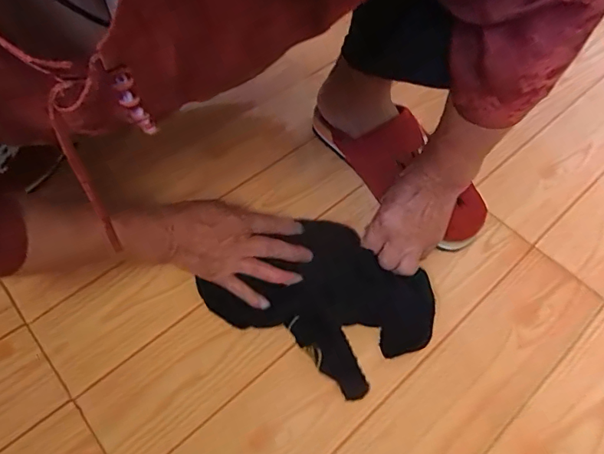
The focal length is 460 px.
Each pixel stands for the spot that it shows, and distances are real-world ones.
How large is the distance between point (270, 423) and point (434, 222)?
0.861ft

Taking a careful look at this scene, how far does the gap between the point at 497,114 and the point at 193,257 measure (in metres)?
0.317

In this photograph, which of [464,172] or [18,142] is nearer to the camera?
[18,142]

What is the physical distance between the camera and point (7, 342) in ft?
1.614

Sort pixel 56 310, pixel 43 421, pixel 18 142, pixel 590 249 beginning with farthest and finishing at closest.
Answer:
1. pixel 590 249
2. pixel 56 310
3. pixel 43 421
4. pixel 18 142

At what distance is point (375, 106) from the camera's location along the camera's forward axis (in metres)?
0.552

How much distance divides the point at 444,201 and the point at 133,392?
1.212 ft

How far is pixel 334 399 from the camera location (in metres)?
0.453

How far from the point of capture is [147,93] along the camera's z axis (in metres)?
0.281

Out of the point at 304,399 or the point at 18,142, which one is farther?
the point at 304,399

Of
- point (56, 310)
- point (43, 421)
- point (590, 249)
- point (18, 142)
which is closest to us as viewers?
point (18, 142)

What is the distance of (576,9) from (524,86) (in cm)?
6.2

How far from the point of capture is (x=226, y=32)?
289mm

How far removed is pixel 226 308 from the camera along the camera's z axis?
0.495 meters

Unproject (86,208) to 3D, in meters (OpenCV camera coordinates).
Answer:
(-0.196, -0.016, 0.416)

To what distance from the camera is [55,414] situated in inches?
17.25

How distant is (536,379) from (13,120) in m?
0.515

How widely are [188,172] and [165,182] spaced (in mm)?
34

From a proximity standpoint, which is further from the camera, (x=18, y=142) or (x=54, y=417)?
(x=54, y=417)

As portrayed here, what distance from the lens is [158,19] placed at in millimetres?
251

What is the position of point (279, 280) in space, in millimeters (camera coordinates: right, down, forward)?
(-24, 57, 487)

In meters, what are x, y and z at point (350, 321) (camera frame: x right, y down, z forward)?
(0.053, 0.102, 0.495)

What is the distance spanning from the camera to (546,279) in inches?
21.04
